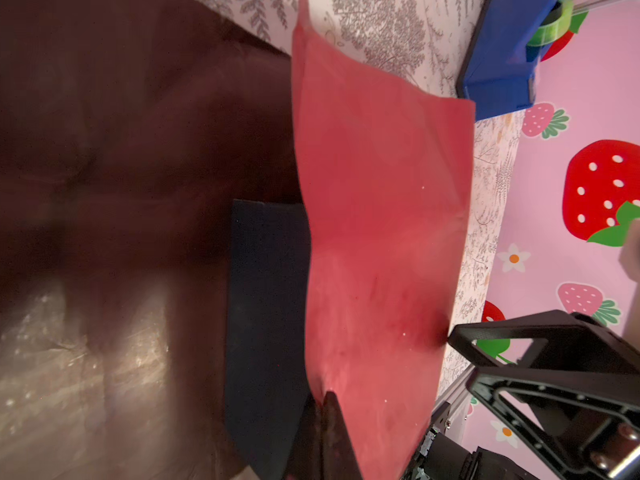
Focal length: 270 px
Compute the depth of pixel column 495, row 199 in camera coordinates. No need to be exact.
510 mm
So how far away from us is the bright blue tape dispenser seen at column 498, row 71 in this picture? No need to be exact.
279 mm
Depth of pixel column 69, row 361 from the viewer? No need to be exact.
103 mm
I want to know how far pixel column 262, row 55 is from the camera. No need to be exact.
139 mm
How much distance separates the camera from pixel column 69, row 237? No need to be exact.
98 mm
